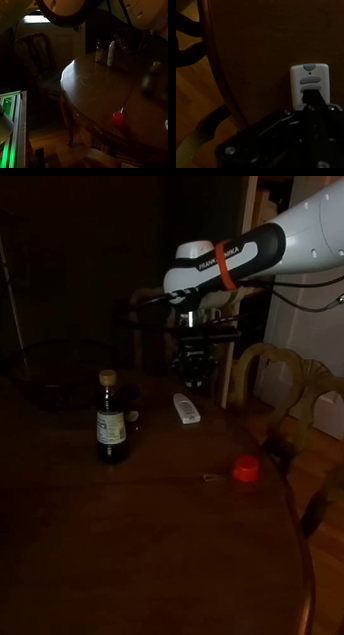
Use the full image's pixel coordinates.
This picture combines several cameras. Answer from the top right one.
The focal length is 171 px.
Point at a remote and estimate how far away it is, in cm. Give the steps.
Location: (310, 84)
Edges: (290, 87), (329, 85)
Span in pixels = sqrt((329 - 290)^2 + (87 - 85)^2) = 39 px
Real span ≈ 5.1 cm
Depth = focal length * real span / span in pixels = 171 * 5.1 / 39 = 22.4 cm
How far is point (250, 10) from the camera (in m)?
0.225
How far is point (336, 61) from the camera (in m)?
0.237
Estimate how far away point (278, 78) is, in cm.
24.3
